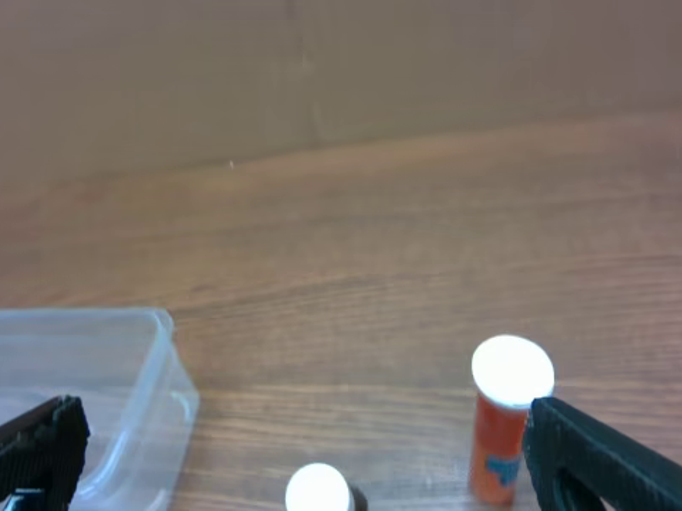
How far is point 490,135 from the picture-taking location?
0.604m

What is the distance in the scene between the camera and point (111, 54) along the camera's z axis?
0.557 meters

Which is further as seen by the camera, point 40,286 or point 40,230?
point 40,230

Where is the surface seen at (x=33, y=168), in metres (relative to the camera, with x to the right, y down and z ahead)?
(-0.485, -0.138, 0.681)

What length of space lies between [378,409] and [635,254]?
0.886 ft

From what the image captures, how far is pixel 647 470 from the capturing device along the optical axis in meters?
0.068

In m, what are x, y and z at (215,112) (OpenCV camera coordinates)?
(-0.171, -0.194, 0.611)

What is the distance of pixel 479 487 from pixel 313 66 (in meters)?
0.479

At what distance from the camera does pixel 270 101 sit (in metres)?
0.597

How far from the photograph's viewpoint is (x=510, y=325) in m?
0.394

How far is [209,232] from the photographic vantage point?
54.7 cm

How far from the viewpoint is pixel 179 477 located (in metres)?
0.334

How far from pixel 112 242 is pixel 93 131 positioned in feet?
0.625

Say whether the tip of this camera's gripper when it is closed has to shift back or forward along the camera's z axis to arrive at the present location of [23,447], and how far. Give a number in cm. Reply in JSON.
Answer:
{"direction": "back", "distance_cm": 2.4}

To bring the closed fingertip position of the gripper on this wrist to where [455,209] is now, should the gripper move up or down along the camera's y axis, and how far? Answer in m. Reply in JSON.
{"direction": "up", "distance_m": 0.084}

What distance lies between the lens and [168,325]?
0.313 metres

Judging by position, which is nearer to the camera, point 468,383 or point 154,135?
point 468,383

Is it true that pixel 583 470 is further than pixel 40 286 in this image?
No

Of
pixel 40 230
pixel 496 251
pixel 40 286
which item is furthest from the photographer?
pixel 40 230

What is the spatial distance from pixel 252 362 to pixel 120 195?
0.389m

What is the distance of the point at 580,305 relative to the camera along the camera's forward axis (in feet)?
1.310

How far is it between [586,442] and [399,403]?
28.9cm

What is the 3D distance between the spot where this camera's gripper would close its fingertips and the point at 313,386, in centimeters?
29.2

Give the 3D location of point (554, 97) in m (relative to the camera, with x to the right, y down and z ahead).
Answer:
(0.260, -0.194, 0.587)

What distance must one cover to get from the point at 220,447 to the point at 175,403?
0.171ft

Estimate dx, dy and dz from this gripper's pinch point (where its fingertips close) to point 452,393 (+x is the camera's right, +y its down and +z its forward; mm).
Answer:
(92, 70, 262)

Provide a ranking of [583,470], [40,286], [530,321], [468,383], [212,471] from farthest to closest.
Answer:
[40,286], [530,321], [468,383], [212,471], [583,470]
